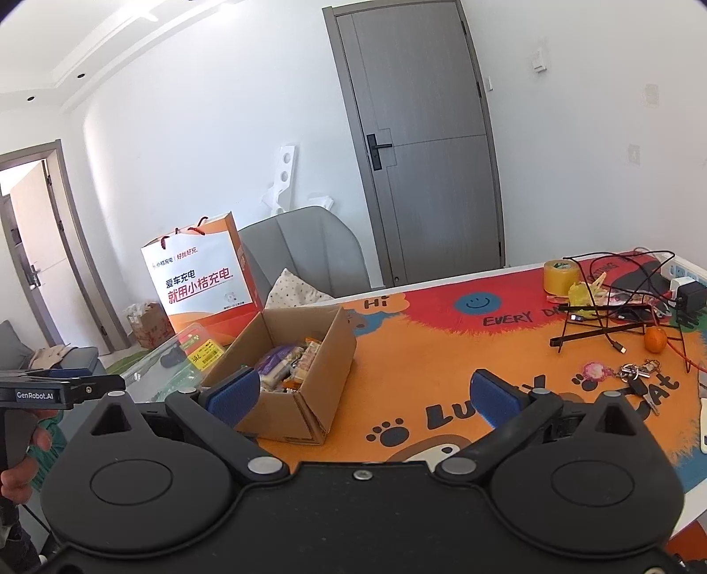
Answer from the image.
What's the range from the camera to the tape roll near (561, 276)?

55.1 cm

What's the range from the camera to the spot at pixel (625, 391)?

32.0 cm

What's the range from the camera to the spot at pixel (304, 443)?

39.1 cm

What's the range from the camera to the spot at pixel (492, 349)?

48.6 cm

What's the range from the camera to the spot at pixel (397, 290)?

75.1 cm

